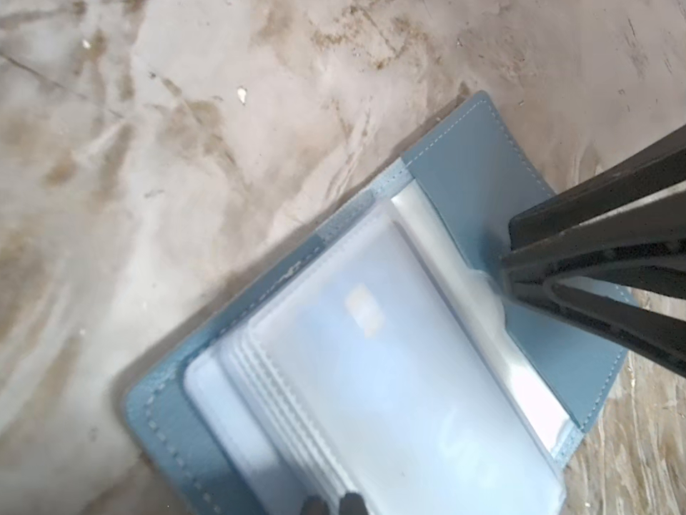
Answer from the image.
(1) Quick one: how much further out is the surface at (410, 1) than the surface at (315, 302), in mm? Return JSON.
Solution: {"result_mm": 57}
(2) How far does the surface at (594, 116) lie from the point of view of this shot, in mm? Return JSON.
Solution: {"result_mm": 243}
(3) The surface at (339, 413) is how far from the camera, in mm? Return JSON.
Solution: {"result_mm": 113}
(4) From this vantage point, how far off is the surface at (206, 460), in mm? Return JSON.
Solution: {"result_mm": 92}
